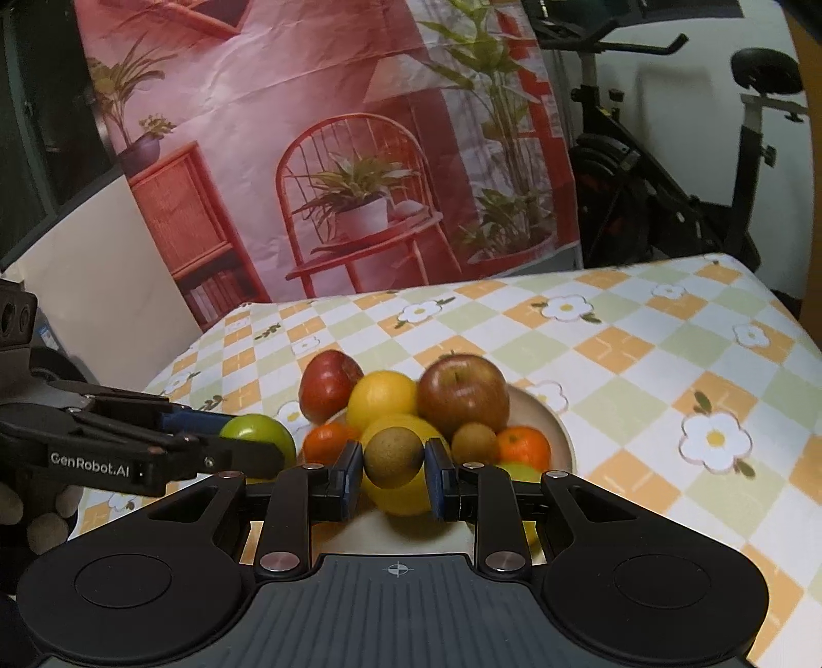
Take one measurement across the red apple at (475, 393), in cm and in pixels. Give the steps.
Actual span ≈ 5.9 cm
Edges: (416, 401), (507, 389)
Span in the image = √((507 − 416)² + (401 − 389)²) = 92 px
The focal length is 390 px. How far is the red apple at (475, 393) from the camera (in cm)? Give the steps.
Depth = focal length × actual span / span in the image = 390 × 5.9 / 92 = 25.0 cm
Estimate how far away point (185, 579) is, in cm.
4.8
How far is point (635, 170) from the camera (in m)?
0.893
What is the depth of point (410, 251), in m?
1.034
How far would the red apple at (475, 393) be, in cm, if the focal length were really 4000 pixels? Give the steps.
Depth = focal length × actual span / span in the image = 4000 × 5.9 / 92 = 256.5 cm
